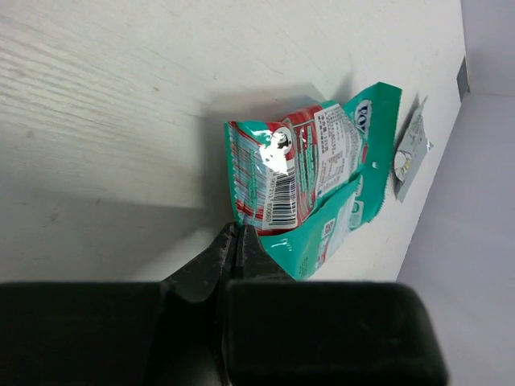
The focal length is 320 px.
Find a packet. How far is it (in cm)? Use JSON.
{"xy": [290, 162], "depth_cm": 14.9}
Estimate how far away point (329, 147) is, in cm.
17.0
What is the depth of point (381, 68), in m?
0.250
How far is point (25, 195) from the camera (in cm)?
9.2
